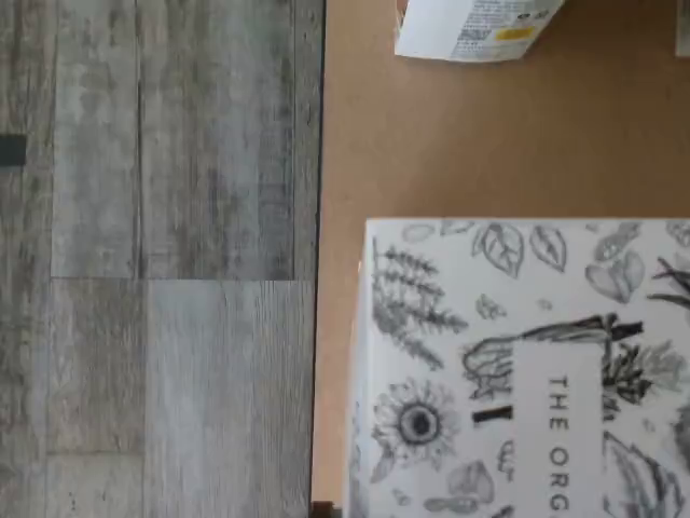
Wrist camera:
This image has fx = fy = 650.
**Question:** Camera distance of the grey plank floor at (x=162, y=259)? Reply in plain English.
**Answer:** From the lens, the grey plank floor at (x=162, y=259) is about 366 millimeters away.

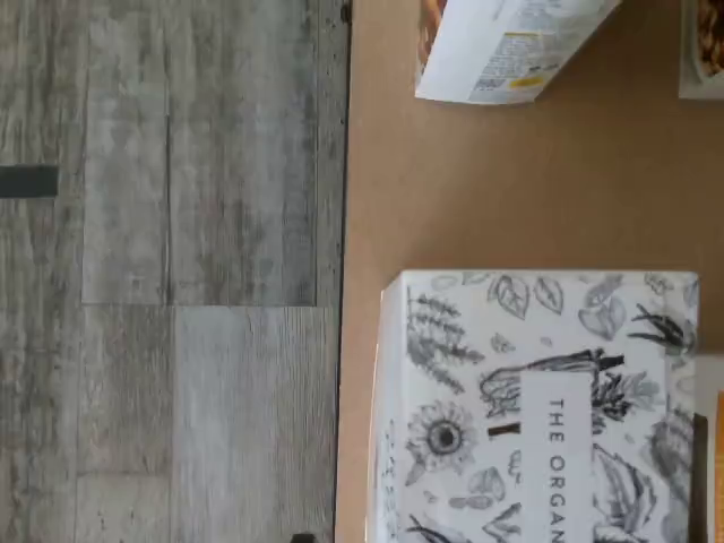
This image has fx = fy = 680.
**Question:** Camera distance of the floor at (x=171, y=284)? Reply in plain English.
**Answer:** From the lens, the floor at (x=171, y=284) is about 398 millimeters away.

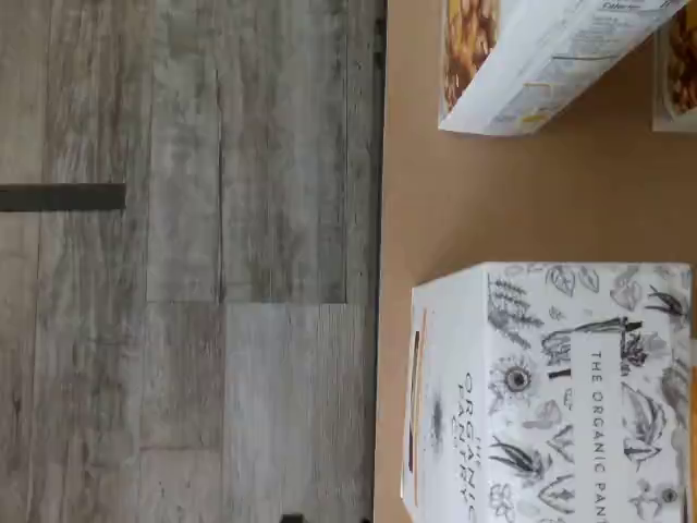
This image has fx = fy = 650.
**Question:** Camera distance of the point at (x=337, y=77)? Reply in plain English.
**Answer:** From the lens, the point at (x=337, y=77) is about 468 millimeters away.

